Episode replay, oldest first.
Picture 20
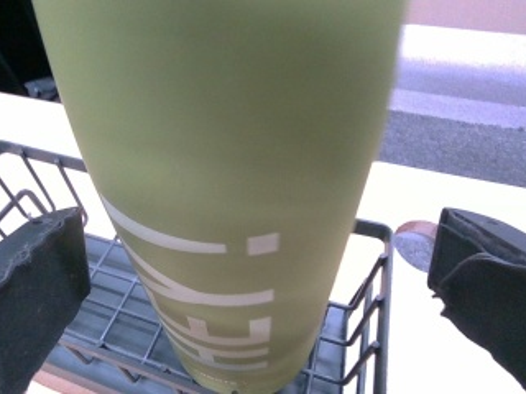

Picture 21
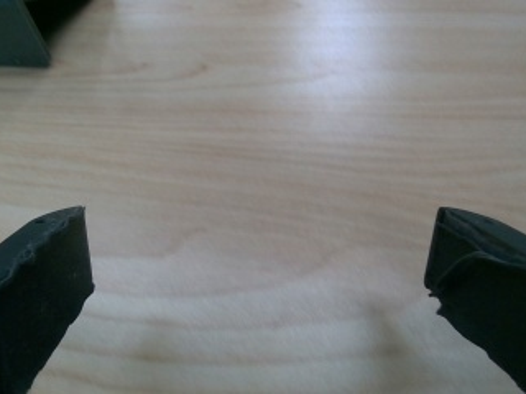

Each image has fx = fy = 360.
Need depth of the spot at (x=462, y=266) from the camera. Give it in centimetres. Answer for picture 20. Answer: 8.0 centimeters
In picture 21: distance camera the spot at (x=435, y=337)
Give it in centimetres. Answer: 11.3 centimeters
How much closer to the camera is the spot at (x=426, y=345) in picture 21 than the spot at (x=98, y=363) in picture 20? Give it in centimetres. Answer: 6.9 centimeters
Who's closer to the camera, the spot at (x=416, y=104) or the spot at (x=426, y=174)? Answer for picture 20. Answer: The spot at (x=426, y=174)
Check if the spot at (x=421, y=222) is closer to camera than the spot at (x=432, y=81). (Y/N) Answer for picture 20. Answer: Y
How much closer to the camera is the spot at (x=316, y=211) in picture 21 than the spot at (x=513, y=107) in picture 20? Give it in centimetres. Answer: 140.9 centimeters
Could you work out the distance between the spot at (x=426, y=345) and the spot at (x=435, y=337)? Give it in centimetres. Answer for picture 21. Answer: 0.4 centimeters
